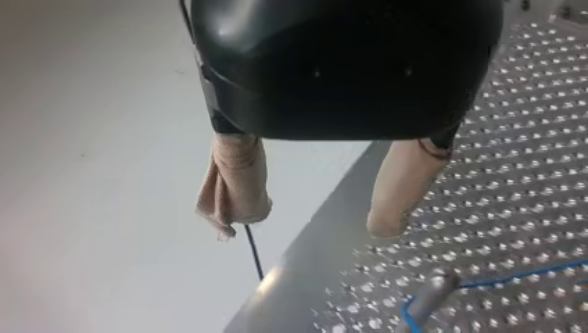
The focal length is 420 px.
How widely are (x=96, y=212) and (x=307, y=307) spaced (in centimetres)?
101.7

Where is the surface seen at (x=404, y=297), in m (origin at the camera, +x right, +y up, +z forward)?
(0.083, -0.093, 0.332)

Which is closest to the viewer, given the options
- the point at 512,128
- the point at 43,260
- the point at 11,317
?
the point at 512,128

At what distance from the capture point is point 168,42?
1.50 m

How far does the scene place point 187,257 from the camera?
1.10 metres

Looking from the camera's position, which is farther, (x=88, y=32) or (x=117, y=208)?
(x=88, y=32)

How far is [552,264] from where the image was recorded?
336 mm

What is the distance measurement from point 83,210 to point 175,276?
0.34 m

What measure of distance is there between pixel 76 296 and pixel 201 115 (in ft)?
2.02

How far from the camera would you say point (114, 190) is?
3.968ft

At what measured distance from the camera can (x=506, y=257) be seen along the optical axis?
34.2 cm

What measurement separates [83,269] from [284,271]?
37.06 inches

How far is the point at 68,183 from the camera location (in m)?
1.23

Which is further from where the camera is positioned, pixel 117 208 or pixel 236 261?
pixel 117 208

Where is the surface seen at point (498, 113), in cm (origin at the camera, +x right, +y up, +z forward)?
(19.4, 6.5, 41.2)

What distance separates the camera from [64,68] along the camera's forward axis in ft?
4.80

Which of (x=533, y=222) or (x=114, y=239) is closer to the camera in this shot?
(x=533, y=222)

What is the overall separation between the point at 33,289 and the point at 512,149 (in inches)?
45.39

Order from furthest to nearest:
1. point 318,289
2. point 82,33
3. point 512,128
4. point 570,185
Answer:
point 82,33 → point 512,128 → point 570,185 → point 318,289

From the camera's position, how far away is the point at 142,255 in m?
1.11

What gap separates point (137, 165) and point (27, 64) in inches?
25.53

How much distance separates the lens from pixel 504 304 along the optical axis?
1.073ft

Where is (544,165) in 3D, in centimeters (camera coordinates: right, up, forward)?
(22.0, 1.2, 37.9)
